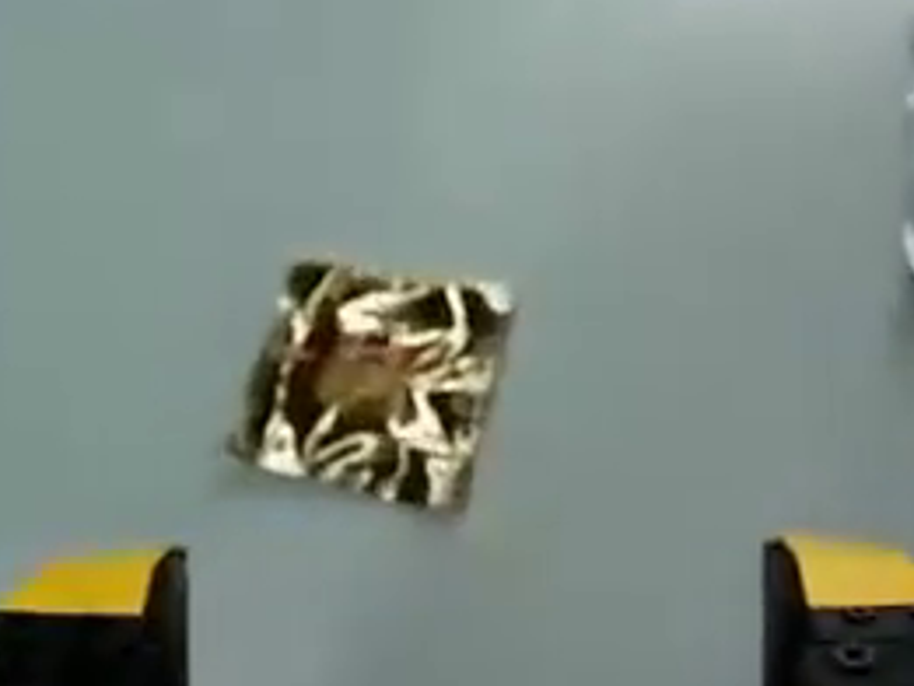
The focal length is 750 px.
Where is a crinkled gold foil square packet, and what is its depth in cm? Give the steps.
Position in the image: (372, 372)
Endpoints: (345, 483), (399, 276)
Size in the image = √((399 − 345)² + (483 − 276)²) = 214 px
True size ≈ 5.8 cm
Depth = focal length × true size / size in the image = 750 × 5.8 / 214 = 20.3 cm
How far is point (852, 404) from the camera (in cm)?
16.8
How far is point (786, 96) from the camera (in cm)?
22.1
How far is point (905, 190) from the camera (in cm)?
19.7
